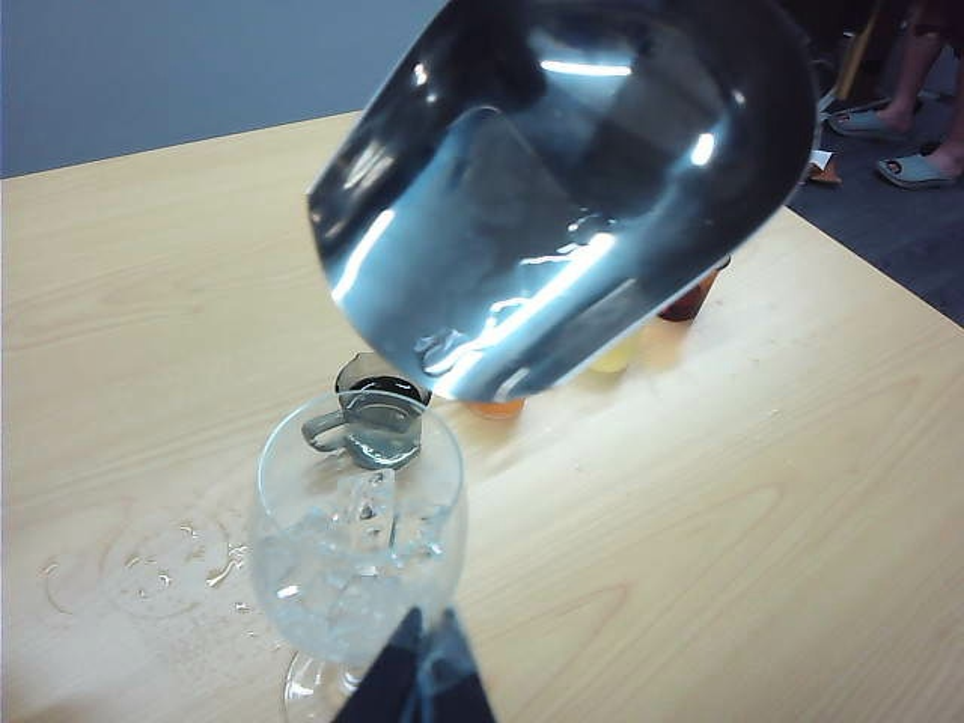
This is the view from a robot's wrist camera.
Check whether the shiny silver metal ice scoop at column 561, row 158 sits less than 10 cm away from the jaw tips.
no
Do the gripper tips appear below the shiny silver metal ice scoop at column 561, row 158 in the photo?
yes
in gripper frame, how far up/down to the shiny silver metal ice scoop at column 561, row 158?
up: 3.0 cm
